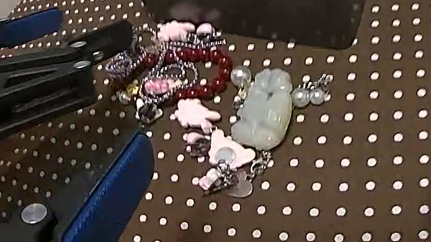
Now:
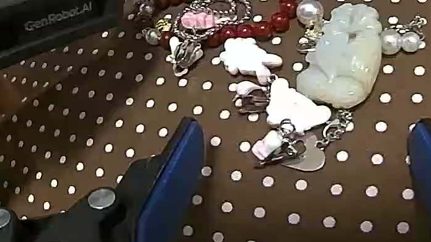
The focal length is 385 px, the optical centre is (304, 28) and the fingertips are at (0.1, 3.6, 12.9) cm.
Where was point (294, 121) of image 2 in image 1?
[228, 161]
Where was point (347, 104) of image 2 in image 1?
[267, 147]
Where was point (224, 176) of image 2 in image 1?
[181, 203]
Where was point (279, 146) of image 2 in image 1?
[218, 180]
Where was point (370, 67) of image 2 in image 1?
[282, 119]
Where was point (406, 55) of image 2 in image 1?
[314, 107]
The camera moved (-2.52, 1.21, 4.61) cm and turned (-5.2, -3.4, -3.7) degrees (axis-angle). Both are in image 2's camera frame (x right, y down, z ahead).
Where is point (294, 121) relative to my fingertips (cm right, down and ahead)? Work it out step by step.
In image 1: (228, 161)
Lens distortion: too large to triangulate
Estimated depth ≈ 13.1 cm
Right of the camera = (x - centre x) × depth / focal length = (294 - 304) × 13.1 / 385 = -0.3 cm
Down from the camera = (y - centre y) × depth / focal length = (121 - 28) × 13.1 / 385 = 3.2 cm
Offset = (right, down, depth) - fingertips = (-0.3, 3.2, 13.1) - (0.1, 3.6, 12.9) = (-0.4, -0.4, 0.2) cm
Between the fingers? yes
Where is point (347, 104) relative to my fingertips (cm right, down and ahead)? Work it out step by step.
In image 1: (267, 147)
Lens distortion: small
Corrected for the turn = (267, 147) rotated by (5.2, 3.4, 3.7) degrees = (284, 107)
Parallax in x = 284 - 347 = -63 px
Pixels from centre = 284 - 304 = -20 px
Depth = (focal length × move right - pixels from centre × move ahead) / parallax = (385 × (-2.52) - (-20) × 4.61) / (-63) = (-970.2 - (-92.2)) / (-63) = -878 / (-63) = 13.9 cm
Right of the camera = (x - centre x) × depth / focal length = (347 - 304) × 13.9 / 385 = 1.6 cm
Down from the camera = (y - centre y) × depth / focal length = (104 - 28) × 13.9 / 385 = 2.7 cm
Offset = (right, down, depth) - fingertips = (1.6, 2.7, 13.9) - (0.1, 3.6, 12.9) = (1.5, -0.9, 1.0) cm
Between the fingers? maybe
